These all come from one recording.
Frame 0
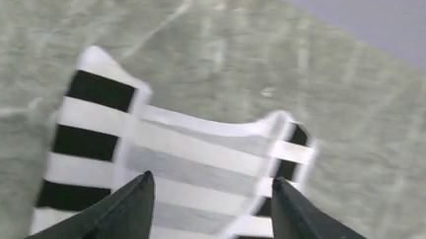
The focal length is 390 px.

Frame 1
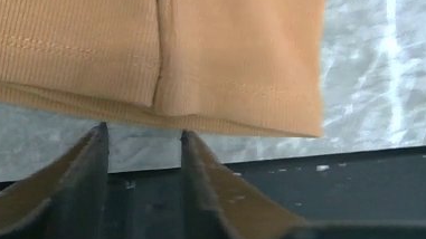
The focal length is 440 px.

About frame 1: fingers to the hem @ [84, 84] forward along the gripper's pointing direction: 2 cm
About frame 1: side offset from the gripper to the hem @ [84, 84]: left 2 cm
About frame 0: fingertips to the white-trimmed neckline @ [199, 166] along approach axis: 11 cm
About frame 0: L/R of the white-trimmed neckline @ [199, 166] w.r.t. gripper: left
